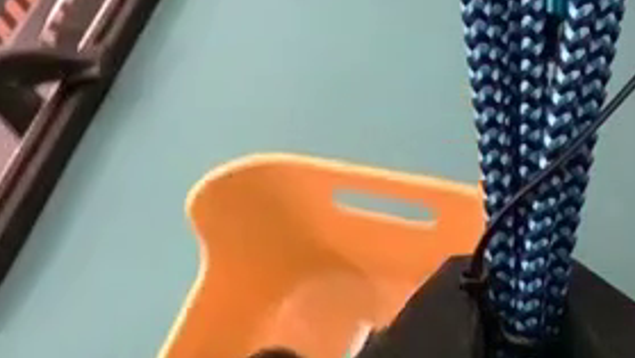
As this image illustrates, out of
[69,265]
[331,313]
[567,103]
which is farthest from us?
[69,265]

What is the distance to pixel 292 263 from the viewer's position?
337 mm

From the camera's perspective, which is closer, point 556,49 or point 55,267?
point 556,49

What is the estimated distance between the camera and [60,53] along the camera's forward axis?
0.447 m

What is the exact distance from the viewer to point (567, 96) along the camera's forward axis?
81 millimetres

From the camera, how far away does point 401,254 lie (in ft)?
1.011

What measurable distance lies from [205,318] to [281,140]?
0.122m

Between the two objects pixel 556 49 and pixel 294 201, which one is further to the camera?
pixel 294 201

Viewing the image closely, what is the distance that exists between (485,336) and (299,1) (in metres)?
0.388

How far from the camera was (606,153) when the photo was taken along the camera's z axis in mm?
336

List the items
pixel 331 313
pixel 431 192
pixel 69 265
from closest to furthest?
1. pixel 431 192
2. pixel 331 313
3. pixel 69 265

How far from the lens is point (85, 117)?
446 mm

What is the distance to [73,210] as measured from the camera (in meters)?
0.415

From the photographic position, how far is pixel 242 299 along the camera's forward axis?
0.325 m

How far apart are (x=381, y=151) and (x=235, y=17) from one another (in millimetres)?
147

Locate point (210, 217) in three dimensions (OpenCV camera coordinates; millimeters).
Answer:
(-40, 15, 304)

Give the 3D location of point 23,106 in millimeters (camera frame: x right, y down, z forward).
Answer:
(-167, -43, 463)

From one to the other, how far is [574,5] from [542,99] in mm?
12

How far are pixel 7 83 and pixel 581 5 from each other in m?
0.431

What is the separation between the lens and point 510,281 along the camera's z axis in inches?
3.46

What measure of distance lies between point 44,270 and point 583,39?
14.36 inches

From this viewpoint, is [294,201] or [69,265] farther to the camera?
[69,265]

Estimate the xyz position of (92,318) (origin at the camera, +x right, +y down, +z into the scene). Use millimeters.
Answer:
(-104, 65, 374)
